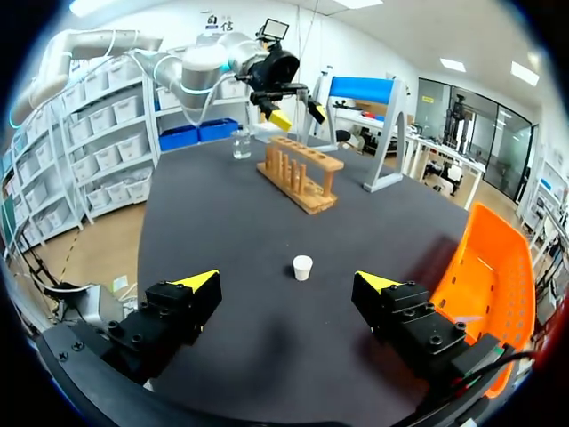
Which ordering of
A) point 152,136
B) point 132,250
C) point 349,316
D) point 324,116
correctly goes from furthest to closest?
point 152,136, point 132,250, point 324,116, point 349,316

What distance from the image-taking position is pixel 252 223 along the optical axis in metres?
0.304

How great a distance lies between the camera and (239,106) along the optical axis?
219.9 centimetres

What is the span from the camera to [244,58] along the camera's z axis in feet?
1.012

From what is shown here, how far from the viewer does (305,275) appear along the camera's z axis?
0.205 metres

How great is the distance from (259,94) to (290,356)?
0.381 metres

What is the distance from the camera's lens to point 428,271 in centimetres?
20.6

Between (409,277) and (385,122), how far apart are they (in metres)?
0.315

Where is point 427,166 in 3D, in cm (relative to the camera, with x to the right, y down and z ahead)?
(241.3, -70.9, 255.4)

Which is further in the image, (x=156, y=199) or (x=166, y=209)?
(x=156, y=199)

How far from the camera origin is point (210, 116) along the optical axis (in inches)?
81.88

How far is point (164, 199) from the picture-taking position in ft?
1.190

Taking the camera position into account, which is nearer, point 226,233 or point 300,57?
point 226,233

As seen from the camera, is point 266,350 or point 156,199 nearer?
point 266,350

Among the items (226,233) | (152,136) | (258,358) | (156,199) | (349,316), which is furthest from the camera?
(152,136)

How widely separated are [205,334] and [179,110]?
1919 mm

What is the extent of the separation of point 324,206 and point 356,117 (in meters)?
2.158

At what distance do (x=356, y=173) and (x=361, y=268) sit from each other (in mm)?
320

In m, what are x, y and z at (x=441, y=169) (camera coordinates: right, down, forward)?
(2.590, -0.645, 2.344)

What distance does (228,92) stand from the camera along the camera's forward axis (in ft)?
5.120

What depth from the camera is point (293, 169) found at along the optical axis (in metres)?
0.354

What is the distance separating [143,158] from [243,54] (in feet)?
5.873

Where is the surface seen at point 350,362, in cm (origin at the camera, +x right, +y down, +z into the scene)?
(6.0, 14.8, 12.6)
